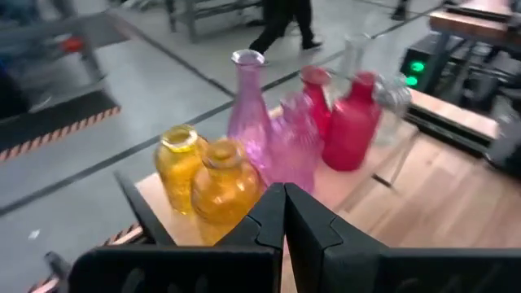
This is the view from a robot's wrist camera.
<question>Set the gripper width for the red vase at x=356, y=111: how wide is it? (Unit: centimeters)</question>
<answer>5.2cm</answer>
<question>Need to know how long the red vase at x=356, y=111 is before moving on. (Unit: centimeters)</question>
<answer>12.9cm</answer>
